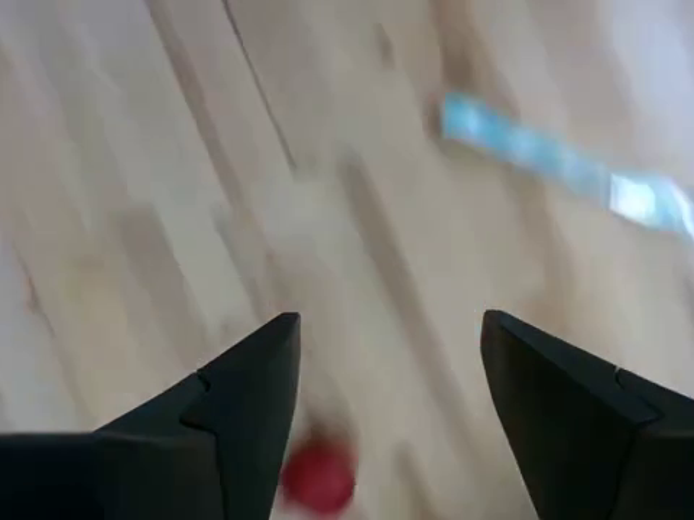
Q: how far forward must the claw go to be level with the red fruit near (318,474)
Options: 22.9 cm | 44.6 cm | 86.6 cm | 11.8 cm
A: 11.8 cm
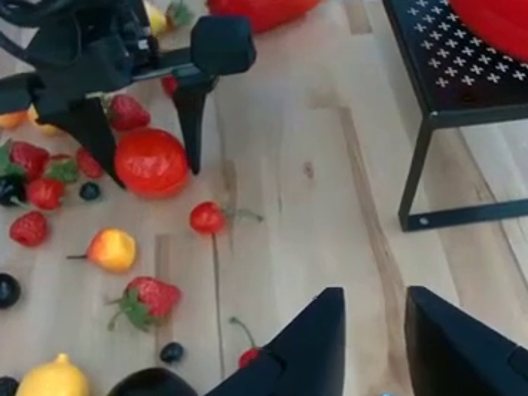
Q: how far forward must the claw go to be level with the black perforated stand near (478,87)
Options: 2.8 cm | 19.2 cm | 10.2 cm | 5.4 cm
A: 19.2 cm
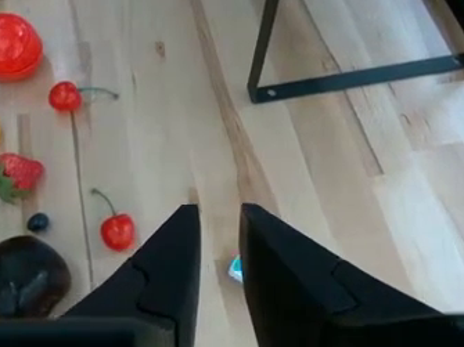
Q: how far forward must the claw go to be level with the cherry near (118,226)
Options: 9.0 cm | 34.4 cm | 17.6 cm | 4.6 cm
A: 17.6 cm
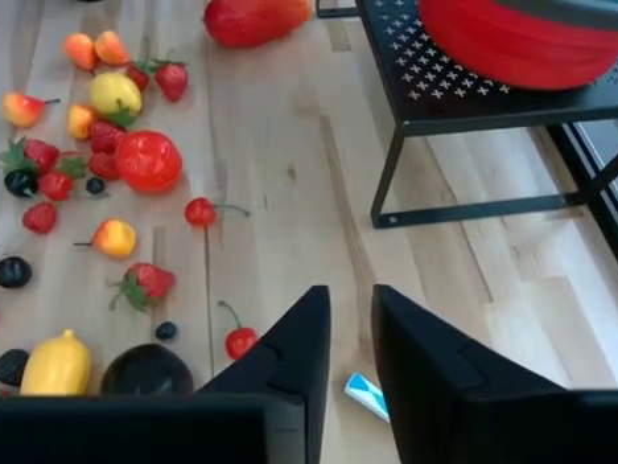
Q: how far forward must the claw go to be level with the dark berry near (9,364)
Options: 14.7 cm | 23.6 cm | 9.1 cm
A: 14.7 cm
